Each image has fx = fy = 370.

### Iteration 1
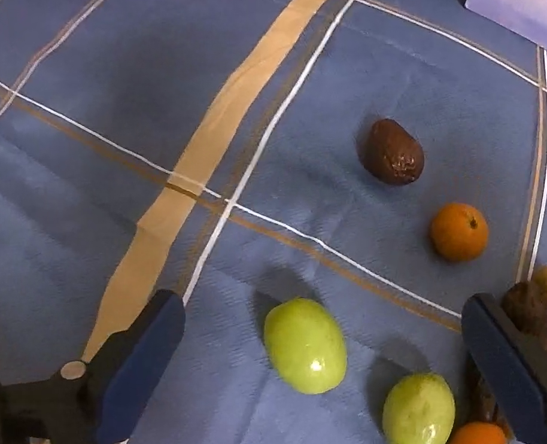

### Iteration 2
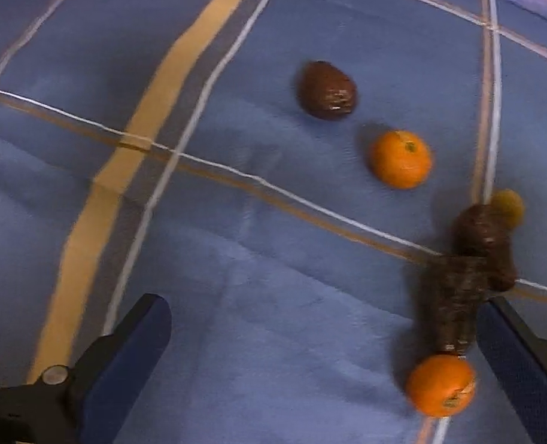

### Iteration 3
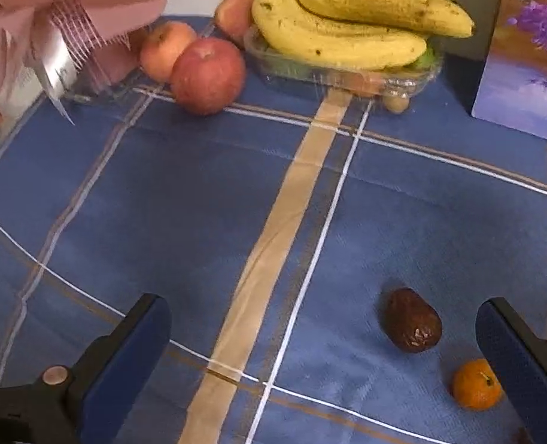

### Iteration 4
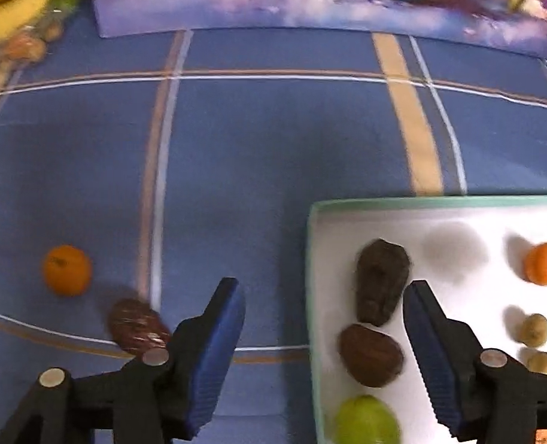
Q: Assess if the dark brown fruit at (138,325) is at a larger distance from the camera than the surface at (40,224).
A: no
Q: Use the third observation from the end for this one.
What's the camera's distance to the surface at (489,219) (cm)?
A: The distance from the camera to the surface at (489,219) is 18.1 cm.
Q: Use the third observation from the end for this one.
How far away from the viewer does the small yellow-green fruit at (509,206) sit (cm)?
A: Looking through the camera, the small yellow-green fruit at (509,206) is about 18.9 cm away.
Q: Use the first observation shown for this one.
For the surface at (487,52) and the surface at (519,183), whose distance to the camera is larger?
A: Of the surface at (487,52) and the surface at (519,183), the more remote from the camera is the surface at (487,52).
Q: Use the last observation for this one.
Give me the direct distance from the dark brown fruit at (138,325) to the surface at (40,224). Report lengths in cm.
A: The distance of the dark brown fruit at (138,325) from the surface at (40,224) is about 12.6 cm.
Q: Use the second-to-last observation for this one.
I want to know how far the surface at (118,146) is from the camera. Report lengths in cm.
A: The camera is separated from the surface at (118,146) by 35.3 cm.
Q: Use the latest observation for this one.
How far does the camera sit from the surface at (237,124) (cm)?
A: The estimated depth of the surface at (237,124) from the camera is 28.6 cm.
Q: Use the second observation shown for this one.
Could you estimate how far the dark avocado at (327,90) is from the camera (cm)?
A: The distance between the lens and the dark avocado at (327,90) is 21.2 cm.
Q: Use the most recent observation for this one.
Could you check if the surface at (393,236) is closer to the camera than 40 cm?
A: yes
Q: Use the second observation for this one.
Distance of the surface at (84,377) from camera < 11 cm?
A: yes
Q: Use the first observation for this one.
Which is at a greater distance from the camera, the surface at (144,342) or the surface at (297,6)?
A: Between the surface at (297,6) and the surface at (144,342), the one that lies farther from the camera is the surface at (297,6).
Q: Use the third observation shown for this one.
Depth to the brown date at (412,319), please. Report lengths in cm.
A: Relative to the camera, the brown date at (412,319) sits at a depth of 21.5 cm.
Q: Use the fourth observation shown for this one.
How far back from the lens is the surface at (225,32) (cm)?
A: The distance between the lens and the surface at (225,32) is 33.1 cm.
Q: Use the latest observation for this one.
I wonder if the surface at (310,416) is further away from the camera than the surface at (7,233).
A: no
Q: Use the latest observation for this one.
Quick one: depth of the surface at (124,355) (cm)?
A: The depth of the surface at (124,355) is 22.4 cm.
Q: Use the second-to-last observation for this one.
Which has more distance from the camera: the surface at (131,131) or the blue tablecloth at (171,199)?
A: Of the blue tablecloth at (171,199) and the surface at (131,131), the more remote from the camera is the surface at (131,131).
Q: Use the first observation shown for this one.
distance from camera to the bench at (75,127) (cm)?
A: The distance between the lens and the bench at (75,127) is 24.0 cm.
